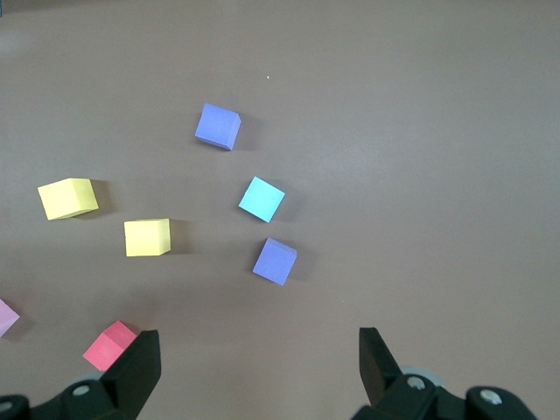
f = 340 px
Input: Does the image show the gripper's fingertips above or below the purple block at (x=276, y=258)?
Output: Below.
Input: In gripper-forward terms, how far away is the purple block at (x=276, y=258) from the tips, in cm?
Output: Around 42.7 cm.
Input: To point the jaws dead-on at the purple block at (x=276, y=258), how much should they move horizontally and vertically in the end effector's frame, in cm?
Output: Right by 0.6 cm, down by 7.3 cm.
